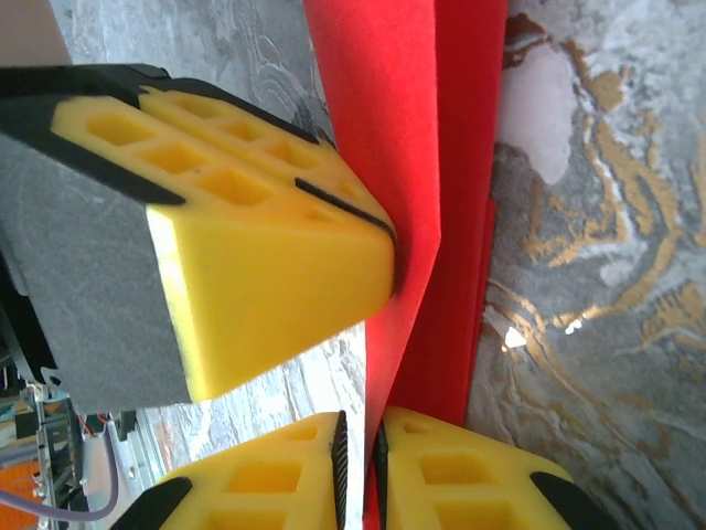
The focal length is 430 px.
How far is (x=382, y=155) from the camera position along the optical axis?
0.271 ft

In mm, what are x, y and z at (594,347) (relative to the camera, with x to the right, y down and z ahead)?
(37, 13, 66)

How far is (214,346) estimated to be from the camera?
6.8 centimetres

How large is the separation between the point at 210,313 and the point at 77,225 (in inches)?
0.91

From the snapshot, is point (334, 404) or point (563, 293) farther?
point (334, 404)

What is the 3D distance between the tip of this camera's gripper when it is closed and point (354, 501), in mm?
38

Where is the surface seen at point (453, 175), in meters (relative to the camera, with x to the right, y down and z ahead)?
(0.017, -0.015, 0.073)

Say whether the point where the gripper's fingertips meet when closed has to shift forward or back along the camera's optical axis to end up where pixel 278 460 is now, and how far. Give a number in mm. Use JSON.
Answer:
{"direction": "back", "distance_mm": 22}

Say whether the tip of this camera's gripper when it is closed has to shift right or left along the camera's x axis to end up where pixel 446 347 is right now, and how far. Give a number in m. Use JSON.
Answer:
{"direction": "right", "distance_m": 0.017}

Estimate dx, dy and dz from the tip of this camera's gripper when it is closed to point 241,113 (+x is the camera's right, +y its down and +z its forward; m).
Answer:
(-0.028, -0.071, 0.008)

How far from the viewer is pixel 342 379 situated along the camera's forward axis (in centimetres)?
11.8

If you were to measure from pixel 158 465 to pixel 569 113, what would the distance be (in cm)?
33.7

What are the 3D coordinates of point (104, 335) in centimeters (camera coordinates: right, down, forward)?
(-4.2, 1.2, 7.2)

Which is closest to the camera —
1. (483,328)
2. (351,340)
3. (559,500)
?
(559,500)

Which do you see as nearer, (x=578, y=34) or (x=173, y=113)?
(x=578, y=34)

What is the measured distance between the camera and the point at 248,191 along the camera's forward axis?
75mm

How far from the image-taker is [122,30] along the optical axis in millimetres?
282

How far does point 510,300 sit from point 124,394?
0.072 m

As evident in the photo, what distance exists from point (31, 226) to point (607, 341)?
90 mm

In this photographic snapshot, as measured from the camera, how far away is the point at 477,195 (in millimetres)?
73

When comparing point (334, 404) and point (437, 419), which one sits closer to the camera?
point (437, 419)

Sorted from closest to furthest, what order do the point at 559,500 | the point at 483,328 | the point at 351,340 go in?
the point at 559,500
the point at 483,328
the point at 351,340

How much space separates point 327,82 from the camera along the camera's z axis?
97mm

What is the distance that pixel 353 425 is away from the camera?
116 mm

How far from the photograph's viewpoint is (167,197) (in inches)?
2.41

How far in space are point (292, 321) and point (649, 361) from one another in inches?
2.10

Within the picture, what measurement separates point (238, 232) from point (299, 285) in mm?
14
